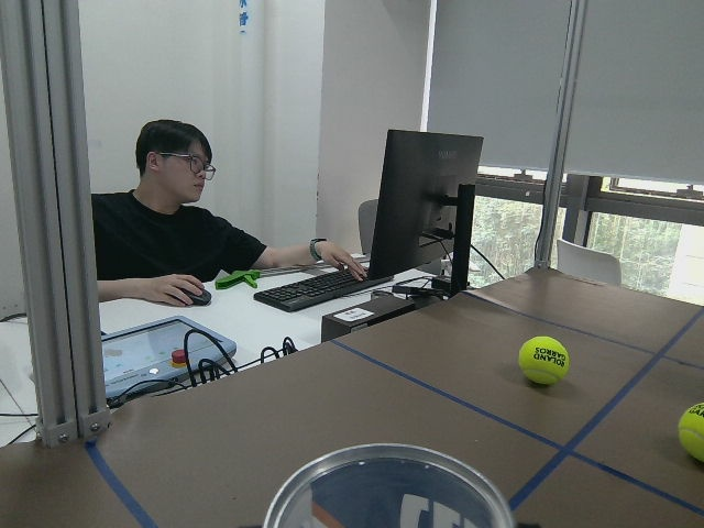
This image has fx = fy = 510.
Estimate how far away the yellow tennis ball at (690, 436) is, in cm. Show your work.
Real size ≈ 5.3 cm
Opposite edges: (690, 407), (690, 454)
Size in pixels = 454 - 407 = 47 px
Distance = focal length · real size / size in pixels = 510 · 5.3 / 47 = 57.5 cm
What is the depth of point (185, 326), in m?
1.060
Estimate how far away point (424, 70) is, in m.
2.899
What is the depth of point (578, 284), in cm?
125.9
